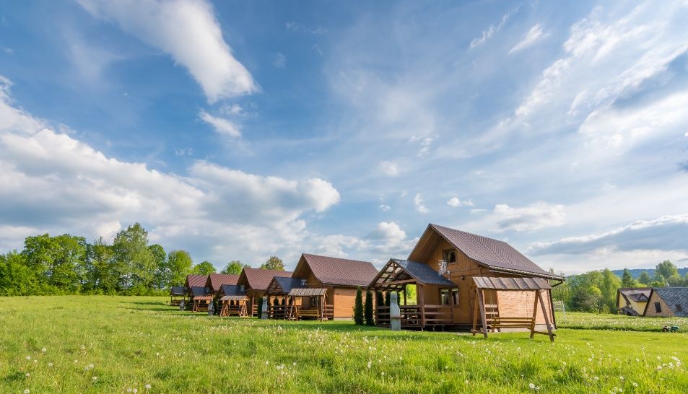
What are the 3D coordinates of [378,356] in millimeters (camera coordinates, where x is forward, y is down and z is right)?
(7859, 3458, 753)

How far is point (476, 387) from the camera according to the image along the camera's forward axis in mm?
5693

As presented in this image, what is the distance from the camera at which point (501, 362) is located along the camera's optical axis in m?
7.06

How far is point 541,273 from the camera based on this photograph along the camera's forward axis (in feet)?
81.8

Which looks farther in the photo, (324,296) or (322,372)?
(324,296)

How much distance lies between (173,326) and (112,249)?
73.1 meters

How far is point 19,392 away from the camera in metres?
5.68

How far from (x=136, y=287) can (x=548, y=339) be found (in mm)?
79716

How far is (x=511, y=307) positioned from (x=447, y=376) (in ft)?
61.3

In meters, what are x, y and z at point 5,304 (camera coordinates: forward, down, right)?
(39.52, 11.49, -35.98)

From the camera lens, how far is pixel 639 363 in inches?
274

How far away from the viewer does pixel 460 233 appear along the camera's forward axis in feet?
86.0

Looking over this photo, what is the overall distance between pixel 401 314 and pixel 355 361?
51.7ft

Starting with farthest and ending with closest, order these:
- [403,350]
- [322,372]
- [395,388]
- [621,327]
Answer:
[621,327] → [403,350] → [322,372] → [395,388]

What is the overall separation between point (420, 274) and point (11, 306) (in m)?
39.7

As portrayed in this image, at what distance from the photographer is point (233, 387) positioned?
6191mm

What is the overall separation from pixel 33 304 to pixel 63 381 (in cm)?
4389

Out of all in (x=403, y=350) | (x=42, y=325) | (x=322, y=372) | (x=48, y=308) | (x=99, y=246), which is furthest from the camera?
(x=99, y=246)

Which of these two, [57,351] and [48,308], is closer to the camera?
[57,351]

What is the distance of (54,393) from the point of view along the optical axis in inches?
227

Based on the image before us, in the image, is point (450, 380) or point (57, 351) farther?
point (57, 351)

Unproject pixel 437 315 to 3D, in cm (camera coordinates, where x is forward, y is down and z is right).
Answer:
(2290, 751, 592)

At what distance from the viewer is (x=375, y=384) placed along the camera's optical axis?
19.6 ft
